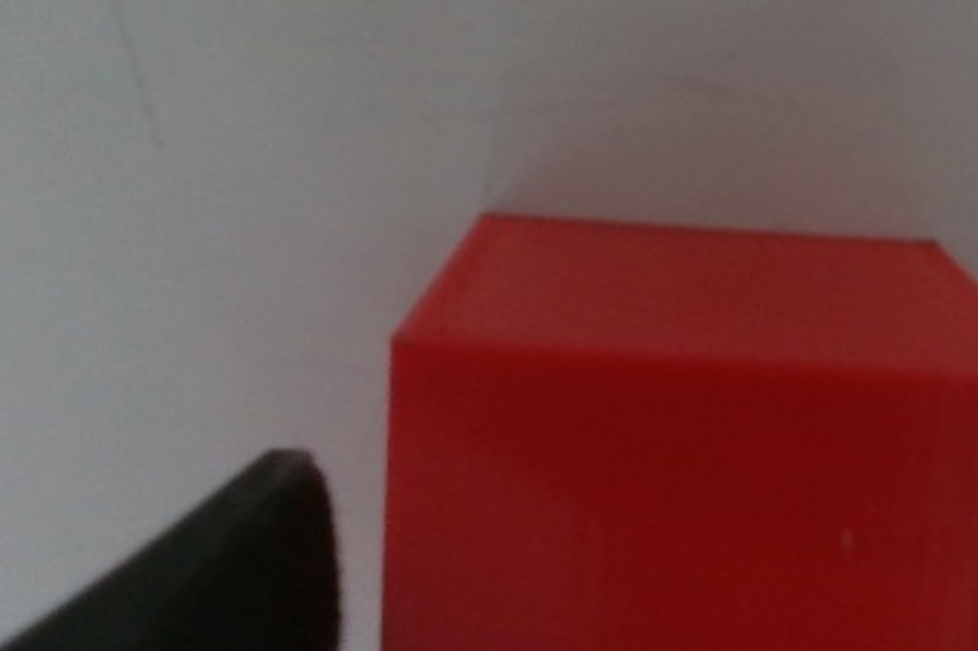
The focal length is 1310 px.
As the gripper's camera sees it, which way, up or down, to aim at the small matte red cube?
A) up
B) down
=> A
